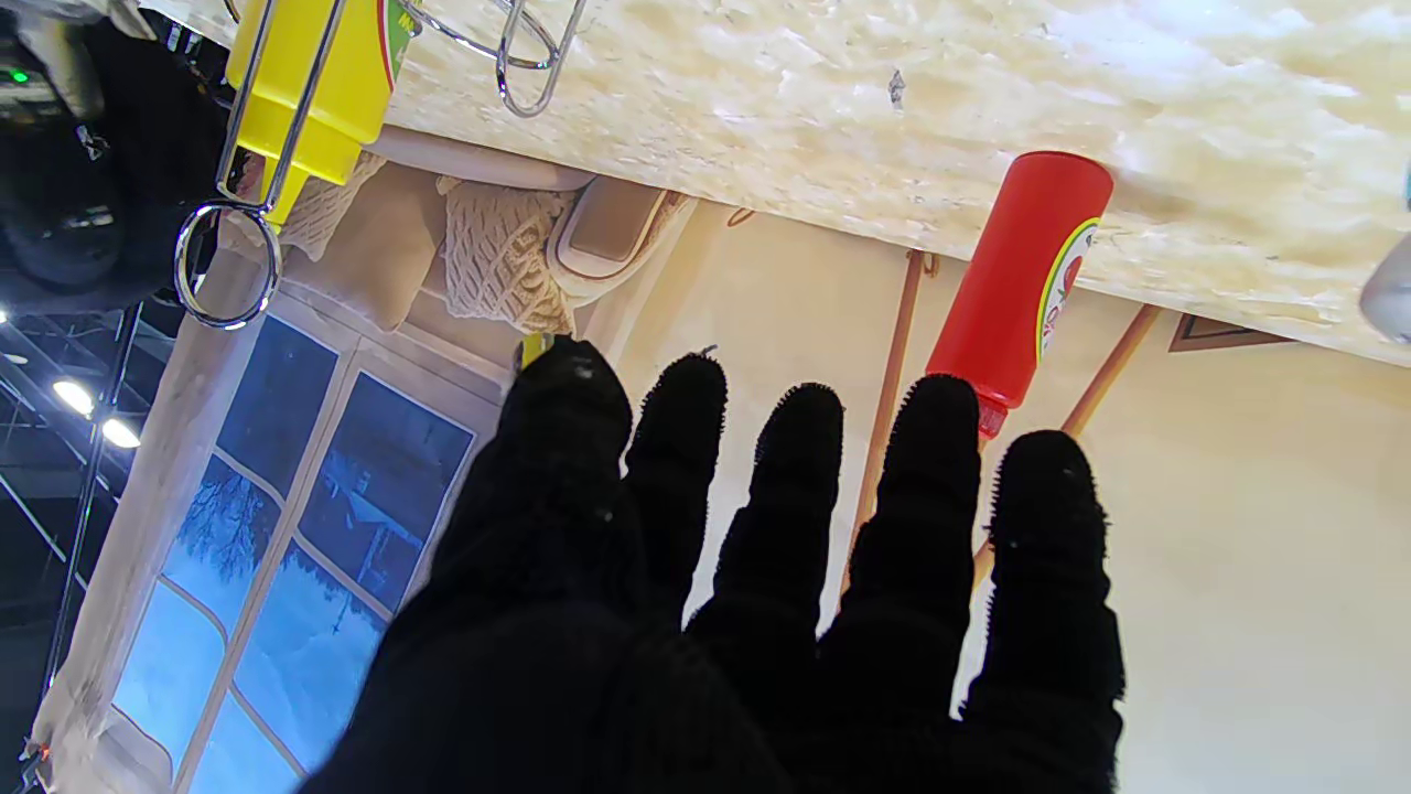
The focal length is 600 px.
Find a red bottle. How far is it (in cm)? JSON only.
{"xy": [1020, 269], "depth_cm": 27.7}
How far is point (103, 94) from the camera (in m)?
0.165
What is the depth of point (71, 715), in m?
0.797
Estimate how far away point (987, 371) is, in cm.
27.9
